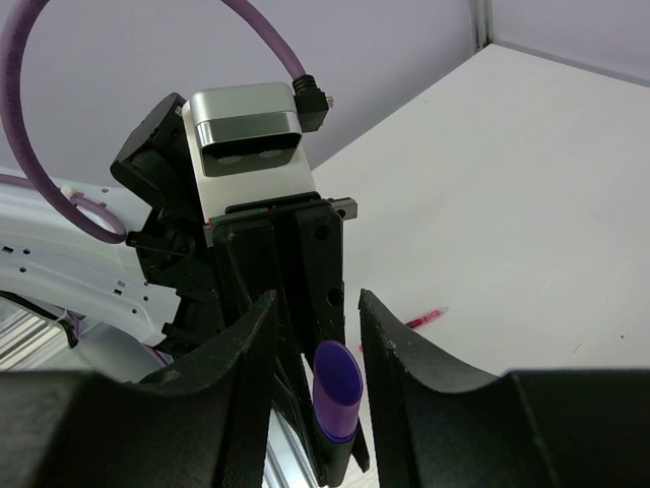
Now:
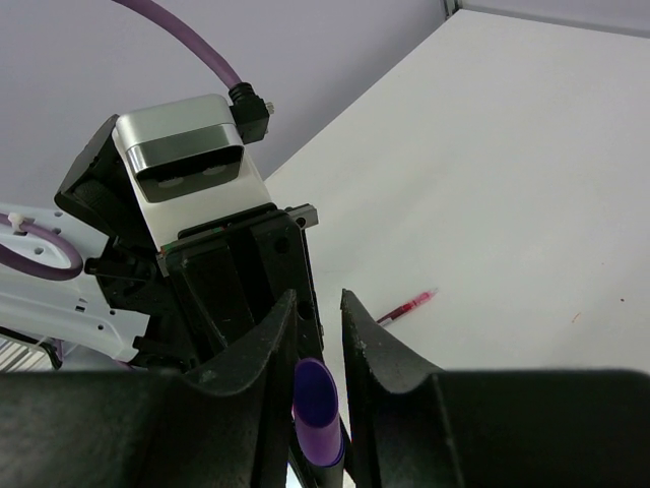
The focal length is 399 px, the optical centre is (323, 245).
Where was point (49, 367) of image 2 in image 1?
[64, 344]
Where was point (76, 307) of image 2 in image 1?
[114, 290]
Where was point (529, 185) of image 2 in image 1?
[543, 219]
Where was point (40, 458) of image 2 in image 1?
on the gripper
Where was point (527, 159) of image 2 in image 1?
[543, 194]
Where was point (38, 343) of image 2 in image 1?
[57, 319]
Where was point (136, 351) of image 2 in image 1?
[164, 336]
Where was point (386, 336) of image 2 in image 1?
on the gripper
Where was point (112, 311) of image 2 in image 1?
[146, 295]
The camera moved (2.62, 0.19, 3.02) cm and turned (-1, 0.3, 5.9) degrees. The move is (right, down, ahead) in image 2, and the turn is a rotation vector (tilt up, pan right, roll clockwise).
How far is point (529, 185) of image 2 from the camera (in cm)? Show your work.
Same point in image 1: (543, 219)
Lens distortion: small
Corrected for the turn = (543, 219) rotated by (1, -0.3, -5.9) degrees = (536, 190)
Shift in x = 536 - 529 = 7 px, too small to triangulate
Depth by eye ≈ 50.0 cm
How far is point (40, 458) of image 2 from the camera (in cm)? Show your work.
Same point in image 1: it moves with the camera, so can't triangulate
Depth by eye ≈ 3.0 cm
